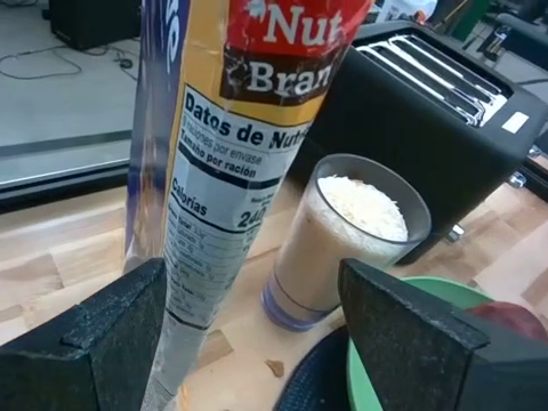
**Question:** how far to the cereal bag at (240, 171) from the fingertips
A: 8 cm
B: 4 cm
**Answer:** B

